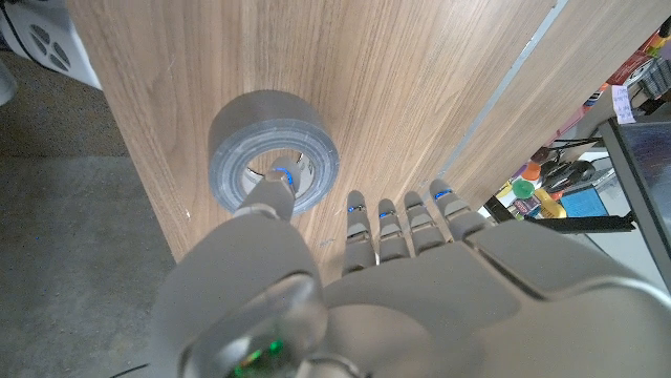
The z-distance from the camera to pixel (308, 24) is 0.20 m.
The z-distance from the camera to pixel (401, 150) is 0.37 m.
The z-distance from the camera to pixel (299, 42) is 0.21 m.
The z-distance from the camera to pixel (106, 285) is 1.10 m.
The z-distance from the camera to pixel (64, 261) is 1.01 m.
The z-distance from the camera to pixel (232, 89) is 0.22 m.
